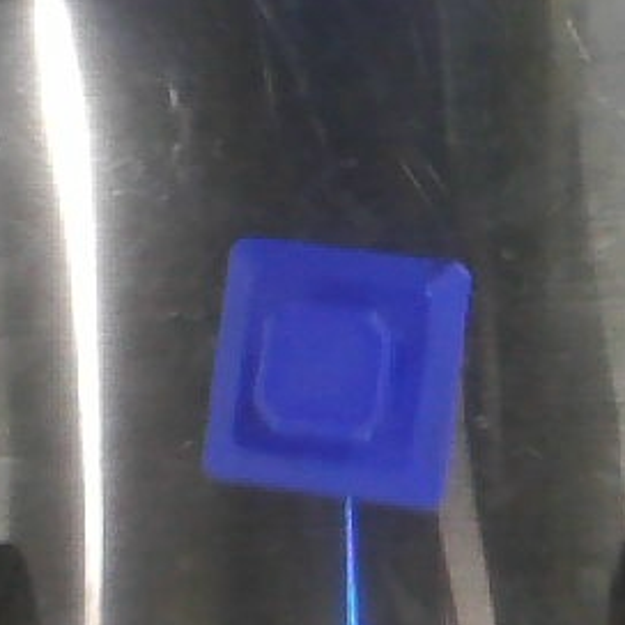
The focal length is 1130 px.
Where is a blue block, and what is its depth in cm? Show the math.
Pixel: (336, 382)
Edge pixels: (322, 495), (354, 251)
Apparent size = sqrt((354 - 322)**2 + (495 - 251)**2) = 246 px
True size ~ 4.6 cm
Distance = focal length * true size / apparent size = 1130 * 4.6 / 246 = 21.1 cm
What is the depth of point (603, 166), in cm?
27.2
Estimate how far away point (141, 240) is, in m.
0.284
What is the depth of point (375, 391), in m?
0.208
